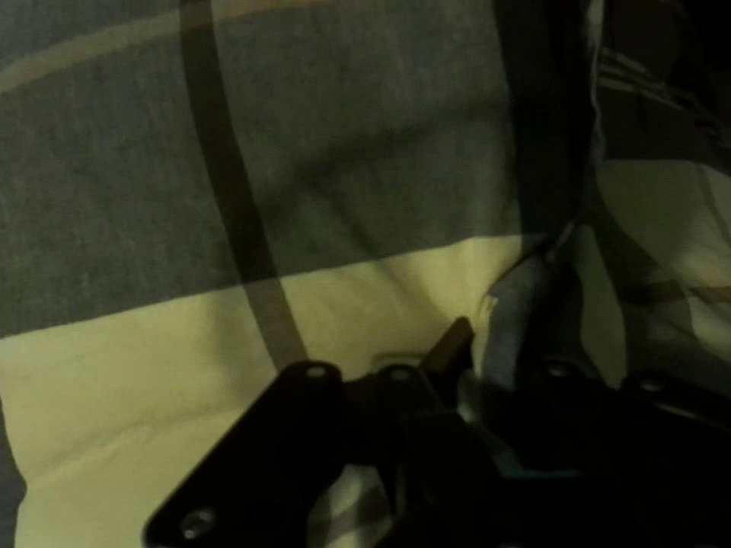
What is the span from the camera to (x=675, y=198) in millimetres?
282

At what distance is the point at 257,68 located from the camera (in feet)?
0.520

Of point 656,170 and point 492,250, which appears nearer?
point 492,250

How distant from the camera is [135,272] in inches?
6.16

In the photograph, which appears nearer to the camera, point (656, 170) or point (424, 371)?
point (424, 371)

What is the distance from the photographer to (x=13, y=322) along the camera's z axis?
0.529 ft

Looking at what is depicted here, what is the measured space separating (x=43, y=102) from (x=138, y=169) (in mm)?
37

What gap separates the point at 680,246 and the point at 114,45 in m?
0.252

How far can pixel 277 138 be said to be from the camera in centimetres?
15.8

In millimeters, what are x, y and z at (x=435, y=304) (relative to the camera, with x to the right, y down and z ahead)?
(20, 9, 158)

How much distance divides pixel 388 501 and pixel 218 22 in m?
0.135

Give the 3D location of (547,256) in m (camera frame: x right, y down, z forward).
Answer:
(0.049, -0.005, 0.148)

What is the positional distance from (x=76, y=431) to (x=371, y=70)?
12.9 centimetres

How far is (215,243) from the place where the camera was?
0.156 metres

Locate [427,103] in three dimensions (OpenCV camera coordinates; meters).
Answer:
(0.017, -0.047, 0.153)

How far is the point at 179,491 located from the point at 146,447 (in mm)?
69

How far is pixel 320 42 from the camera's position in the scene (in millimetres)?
157

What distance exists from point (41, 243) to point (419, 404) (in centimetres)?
11.8

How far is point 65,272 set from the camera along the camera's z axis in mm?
159

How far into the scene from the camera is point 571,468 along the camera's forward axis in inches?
3.97

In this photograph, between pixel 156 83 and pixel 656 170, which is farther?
pixel 656 170
